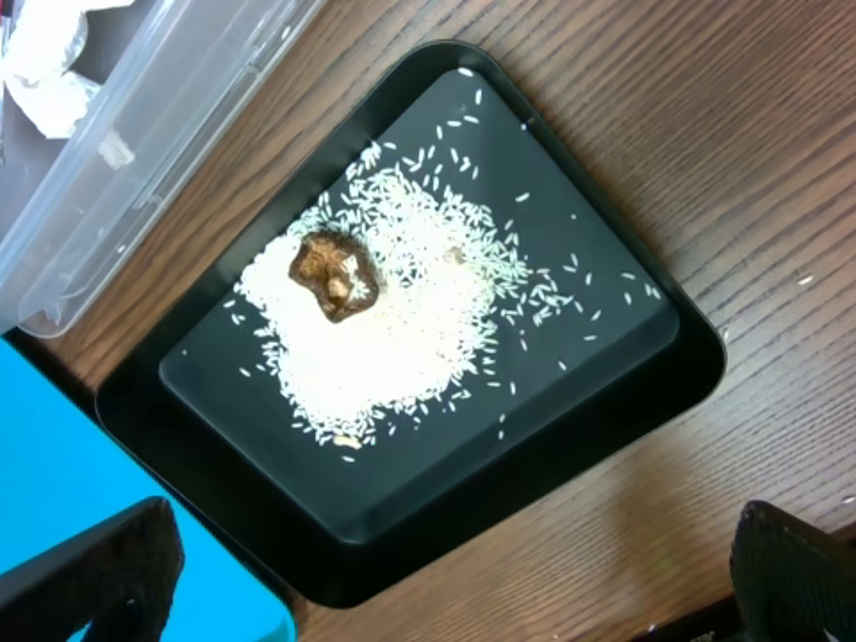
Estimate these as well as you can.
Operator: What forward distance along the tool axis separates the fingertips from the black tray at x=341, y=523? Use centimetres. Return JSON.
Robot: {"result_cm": 20.3}
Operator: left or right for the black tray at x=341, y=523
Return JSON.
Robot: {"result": "left"}
